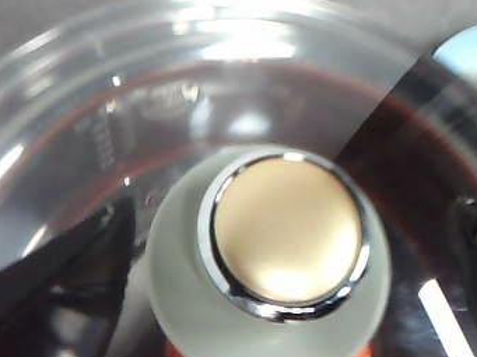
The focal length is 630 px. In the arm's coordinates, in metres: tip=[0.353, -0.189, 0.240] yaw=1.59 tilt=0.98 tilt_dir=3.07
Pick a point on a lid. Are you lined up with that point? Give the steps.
Lid: at (291, 157)
Spot straight below the gripper: (277, 272)
Gap right in the image ≈ 0.004 m
Gap up in the image ≈ 0.032 m
Image right, in the arm's axes = (cos(yaw), sin(yaw)) = (cos(1.59), sin(1.59)) = (-0.019, 1.000)
Image up, in the arm's axes = (-sin(yaw), cos(yaw)) = (-1.000, -0.019)
Move = gap right · image right + gap up · image up = 0.004 · (-0.019, 1.000) + 0.032 · (-1.000, -0.019) = (-0.032, 0.003) m
New position = tip + move = (0.353, -0.189) + (-0.032, 0.003) = (0.321, -0.186) m
Length of the move = √((-0.032)² + 0.003²) = 0.032 m
Lined up (within 0.02 m)? 0.032 ≥ 0.02, so no
